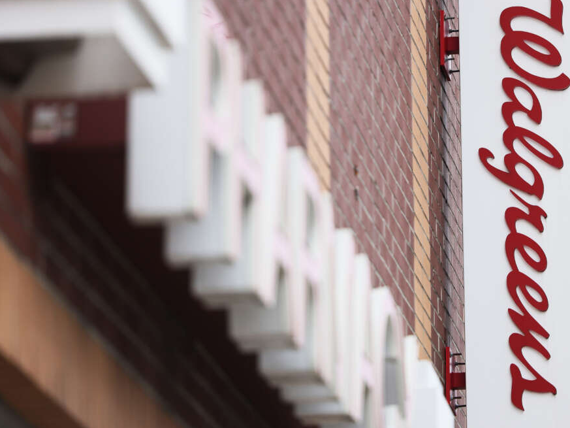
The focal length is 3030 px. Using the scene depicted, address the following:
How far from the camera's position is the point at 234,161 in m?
8.15

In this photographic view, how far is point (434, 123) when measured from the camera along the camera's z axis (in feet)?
64.3

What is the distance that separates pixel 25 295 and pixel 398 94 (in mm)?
9599

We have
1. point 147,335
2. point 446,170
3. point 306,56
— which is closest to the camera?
point 147,335

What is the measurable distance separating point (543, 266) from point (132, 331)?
9539 mm

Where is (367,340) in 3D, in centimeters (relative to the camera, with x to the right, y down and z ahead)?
(31, 47, 1123)

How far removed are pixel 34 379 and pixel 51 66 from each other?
787 millimetres

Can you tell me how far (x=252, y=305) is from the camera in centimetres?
862

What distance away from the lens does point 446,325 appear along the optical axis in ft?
63.6

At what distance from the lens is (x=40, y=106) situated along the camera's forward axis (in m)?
7.77

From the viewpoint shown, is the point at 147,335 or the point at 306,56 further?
the point at 306,56

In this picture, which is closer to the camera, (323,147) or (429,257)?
(323,147)

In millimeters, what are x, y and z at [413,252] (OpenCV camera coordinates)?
(727, 218, 17089)

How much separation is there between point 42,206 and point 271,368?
1818 millimetres

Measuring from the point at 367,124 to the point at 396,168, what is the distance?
1337 millimetres

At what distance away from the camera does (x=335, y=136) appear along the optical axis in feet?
45.4

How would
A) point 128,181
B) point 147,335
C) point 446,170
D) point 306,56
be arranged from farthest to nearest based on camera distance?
1. point 446,170
2. point 306,56
3. point 147,335
4. point 128,181

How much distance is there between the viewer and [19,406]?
7843 mm

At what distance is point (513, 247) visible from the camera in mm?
18407

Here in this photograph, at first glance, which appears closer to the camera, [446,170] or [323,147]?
[323,147]

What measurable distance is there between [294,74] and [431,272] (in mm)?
6178

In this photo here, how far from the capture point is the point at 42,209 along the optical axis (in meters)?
7.90

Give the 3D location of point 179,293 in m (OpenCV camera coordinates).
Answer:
(-0.32, 0.24, 9.25)
